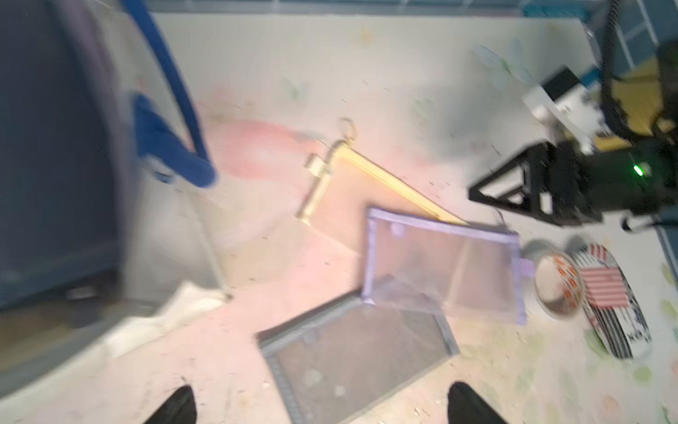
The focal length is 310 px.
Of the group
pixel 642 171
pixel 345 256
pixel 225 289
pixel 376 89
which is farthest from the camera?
pixel 376 89

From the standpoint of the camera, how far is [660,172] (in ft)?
0.841

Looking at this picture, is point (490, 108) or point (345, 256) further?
point (490, 108)

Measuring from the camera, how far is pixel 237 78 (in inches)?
15.51

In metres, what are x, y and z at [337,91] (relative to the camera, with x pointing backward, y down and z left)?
(-0.431, -0.158, 0.004)

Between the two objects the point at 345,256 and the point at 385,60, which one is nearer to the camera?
the point at 345,256

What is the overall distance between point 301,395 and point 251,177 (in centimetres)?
24.4

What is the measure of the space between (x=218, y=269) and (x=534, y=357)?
436mm

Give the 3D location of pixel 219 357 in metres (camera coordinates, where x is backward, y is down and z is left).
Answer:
(-0.333, 0.148, 0.131)

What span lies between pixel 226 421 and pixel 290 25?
0.472m

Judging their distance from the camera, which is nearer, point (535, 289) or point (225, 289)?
point (225, 289)

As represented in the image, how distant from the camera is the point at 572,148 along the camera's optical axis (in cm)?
29.3

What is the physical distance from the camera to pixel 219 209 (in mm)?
358

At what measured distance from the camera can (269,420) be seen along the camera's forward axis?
1.104ft

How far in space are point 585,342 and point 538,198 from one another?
1.014 feet

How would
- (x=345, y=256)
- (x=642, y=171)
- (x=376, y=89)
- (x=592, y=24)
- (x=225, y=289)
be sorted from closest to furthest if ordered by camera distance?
(x=642, y=171) < (x=225, y=289) < (x=345, y=256) < (x=376, y=89) < (x=592, y=24)

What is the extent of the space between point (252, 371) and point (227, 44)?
38.2 centimetres

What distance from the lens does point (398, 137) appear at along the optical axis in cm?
44.4

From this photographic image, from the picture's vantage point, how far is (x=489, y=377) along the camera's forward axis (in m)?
0.419

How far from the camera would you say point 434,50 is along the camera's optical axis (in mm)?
495

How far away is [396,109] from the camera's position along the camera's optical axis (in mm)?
454

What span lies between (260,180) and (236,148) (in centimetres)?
4.8

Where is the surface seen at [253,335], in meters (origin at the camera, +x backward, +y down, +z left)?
(-0.347, 0.130, 0.098)
